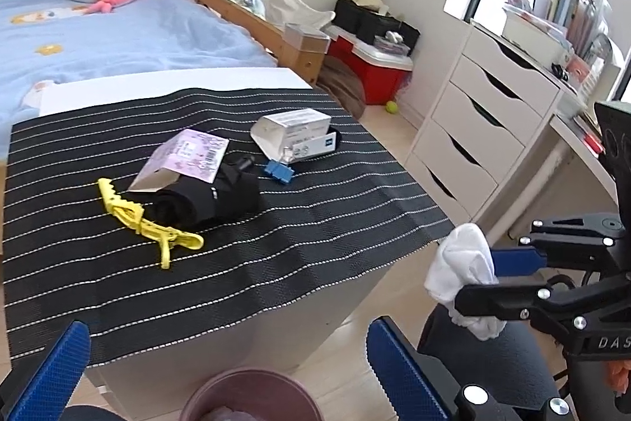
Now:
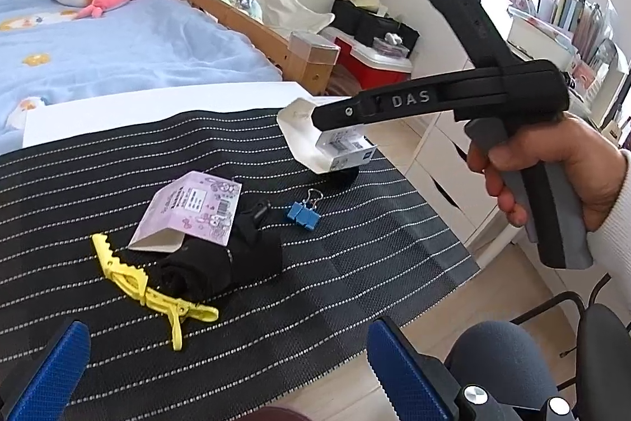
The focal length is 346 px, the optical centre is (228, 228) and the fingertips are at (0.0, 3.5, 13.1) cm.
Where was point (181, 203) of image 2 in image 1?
[175, 151]
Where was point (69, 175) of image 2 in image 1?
[80, 137]
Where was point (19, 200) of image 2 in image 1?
[35, 156]
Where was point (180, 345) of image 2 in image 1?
[168, 265]
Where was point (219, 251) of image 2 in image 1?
[205, 188]
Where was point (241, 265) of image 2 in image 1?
[223, 202]
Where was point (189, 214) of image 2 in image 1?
[181, 159]
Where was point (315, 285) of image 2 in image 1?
[292, 225]
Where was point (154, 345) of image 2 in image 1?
[146, 266]
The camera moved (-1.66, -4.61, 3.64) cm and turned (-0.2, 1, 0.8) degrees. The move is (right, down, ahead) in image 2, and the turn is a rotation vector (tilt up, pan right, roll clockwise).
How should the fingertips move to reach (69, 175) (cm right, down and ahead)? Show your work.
In image 1: (80, 137)
Lens distortion: too large to triangulate
Depth by eye ≈ 29.2 cm
Right of the camera ≈ -14.7 cm
Down from the camera ≈ -4.9 cm
From the fingertips = (right, down, depth) − fingertips = (-14.7, -4.9, 29.2) − (0.0, 3.5, 13.1) = (-14.7, -8.4, 16.1) cm
Between the fingers? no
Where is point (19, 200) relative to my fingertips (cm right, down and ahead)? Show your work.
In image 1: (35, 156)
Lens distortion: too large to triangulate
Depth by eye ≈ 26.5 cm
Right of the camera ≈ -18.5 cm
Down from the camera ≈ -2.5 cm
From the fingertips = (right, down, depth) − fingertips = (-18.5, -2.5, 26.5) − (0.0, 3.5, 13.1) = (-18.5, -6.0, 13.4) cm
Between the fingers? no
